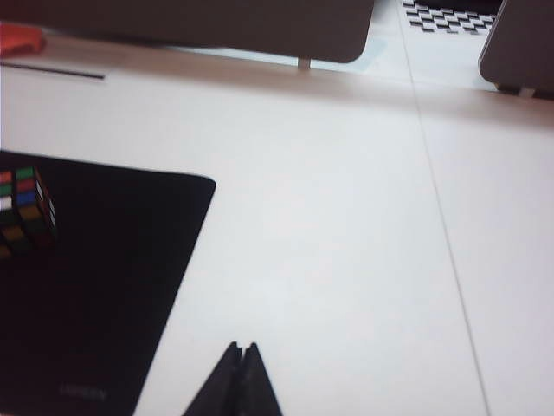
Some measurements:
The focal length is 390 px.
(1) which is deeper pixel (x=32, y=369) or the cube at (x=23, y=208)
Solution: The cube at (x=23, y=208).
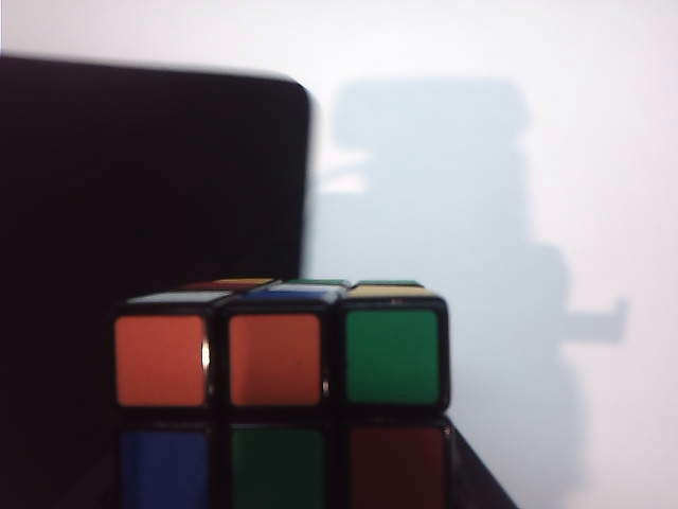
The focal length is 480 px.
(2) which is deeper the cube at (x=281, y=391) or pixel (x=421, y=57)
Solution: Pixel (x=421, y=57).
